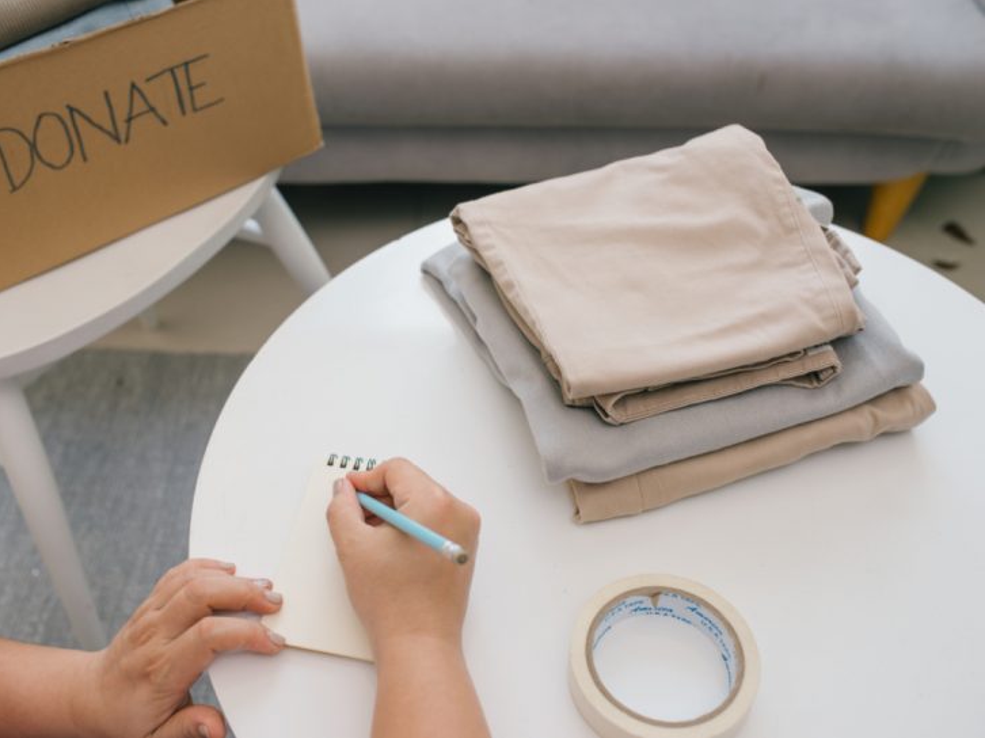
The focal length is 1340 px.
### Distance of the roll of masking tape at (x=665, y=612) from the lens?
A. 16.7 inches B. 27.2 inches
B

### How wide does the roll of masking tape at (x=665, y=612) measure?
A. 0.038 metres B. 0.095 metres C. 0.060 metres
B

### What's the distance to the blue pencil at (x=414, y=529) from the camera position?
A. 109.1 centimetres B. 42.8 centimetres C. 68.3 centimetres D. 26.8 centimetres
C

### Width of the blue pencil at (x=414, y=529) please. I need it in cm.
0.7 centimetres.

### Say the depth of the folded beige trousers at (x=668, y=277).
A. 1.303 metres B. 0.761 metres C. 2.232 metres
B

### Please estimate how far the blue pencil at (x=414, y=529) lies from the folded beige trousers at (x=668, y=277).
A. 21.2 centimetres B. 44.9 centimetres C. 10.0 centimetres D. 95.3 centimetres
A

